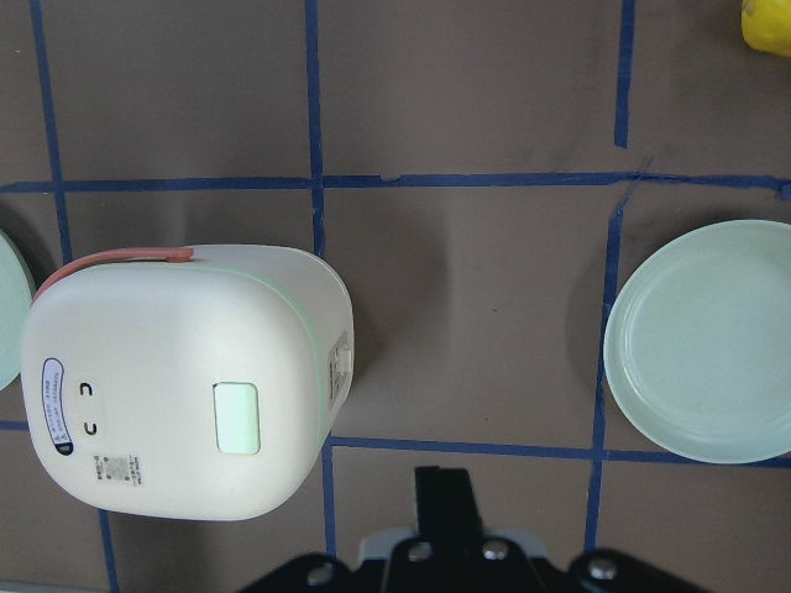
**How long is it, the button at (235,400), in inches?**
~1.7 inches

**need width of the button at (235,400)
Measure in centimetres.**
~2.6 centimetres

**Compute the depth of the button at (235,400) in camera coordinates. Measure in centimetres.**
~33.3 centimetres

